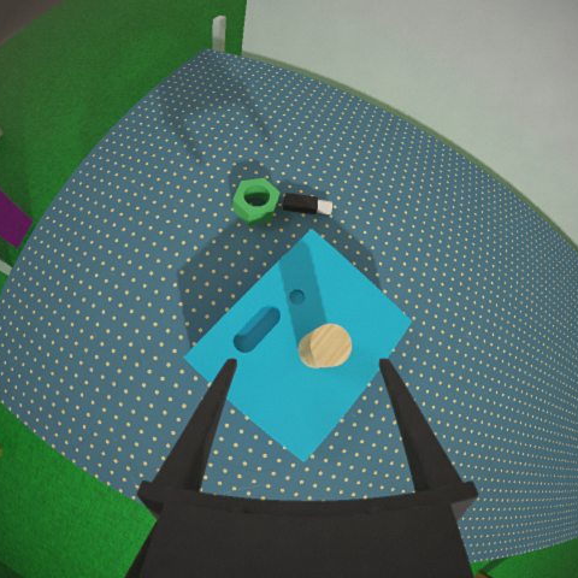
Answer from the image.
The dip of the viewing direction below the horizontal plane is 71 deg.
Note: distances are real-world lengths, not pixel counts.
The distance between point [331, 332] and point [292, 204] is 6 inches.
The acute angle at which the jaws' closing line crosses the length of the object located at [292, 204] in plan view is 2 deg.
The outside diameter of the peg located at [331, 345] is 1 inch.
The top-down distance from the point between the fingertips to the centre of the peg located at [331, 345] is 1 inch.
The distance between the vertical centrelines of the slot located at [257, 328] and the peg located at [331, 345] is 2 inches.
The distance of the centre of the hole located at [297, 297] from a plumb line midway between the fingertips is 2 inches.
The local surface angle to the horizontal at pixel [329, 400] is 0 deg.
